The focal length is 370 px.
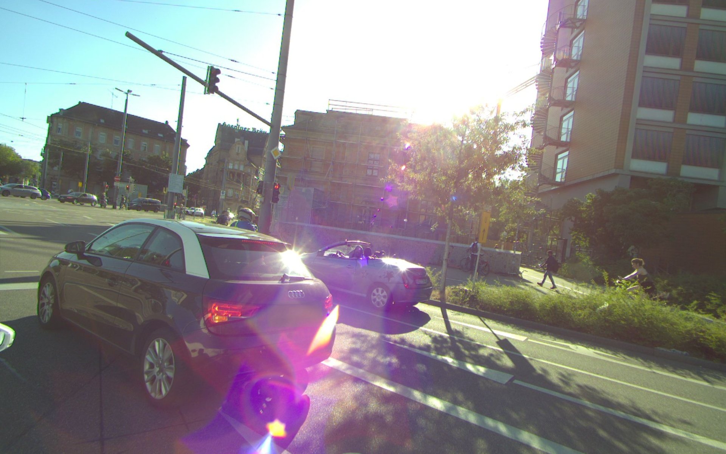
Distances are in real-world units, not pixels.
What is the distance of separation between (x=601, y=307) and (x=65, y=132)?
9567cm

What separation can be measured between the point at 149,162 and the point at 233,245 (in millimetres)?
87077

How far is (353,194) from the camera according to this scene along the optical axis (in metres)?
38.9

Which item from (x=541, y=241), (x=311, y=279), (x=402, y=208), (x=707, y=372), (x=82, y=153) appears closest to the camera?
(x=311, y=279)

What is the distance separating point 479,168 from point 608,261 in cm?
1953

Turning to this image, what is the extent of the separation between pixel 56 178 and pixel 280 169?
6347cm

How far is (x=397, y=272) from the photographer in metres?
8.15

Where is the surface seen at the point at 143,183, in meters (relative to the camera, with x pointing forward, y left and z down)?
(77.93, 46.16, -10.77)

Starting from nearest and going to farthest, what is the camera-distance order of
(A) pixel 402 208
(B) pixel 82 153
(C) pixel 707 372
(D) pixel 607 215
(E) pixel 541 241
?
(C) pixel 707 372 → (D) pixel 607 215 → (E) pixel 541 241 → (A) pixel 402 208 → (B) pixel 82 153

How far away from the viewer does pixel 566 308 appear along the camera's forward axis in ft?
30.3

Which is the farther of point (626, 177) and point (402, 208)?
point (402, 208)

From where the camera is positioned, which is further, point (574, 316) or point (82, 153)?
point (82, 153)

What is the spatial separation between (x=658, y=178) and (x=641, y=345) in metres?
24.4

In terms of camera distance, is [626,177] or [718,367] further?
[626,177]

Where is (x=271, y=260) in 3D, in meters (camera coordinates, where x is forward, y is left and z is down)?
(3.62, 0.91, 0.22)

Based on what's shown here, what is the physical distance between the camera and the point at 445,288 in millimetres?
11121

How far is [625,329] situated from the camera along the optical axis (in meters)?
8.11

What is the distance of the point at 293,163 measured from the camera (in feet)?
133

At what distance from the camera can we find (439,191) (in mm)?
10626

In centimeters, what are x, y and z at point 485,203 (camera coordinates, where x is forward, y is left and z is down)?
(1024, -331, -89)

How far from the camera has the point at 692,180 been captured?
26148 millimetres

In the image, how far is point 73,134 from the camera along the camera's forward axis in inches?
3142

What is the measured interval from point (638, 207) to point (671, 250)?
6117 millimetres
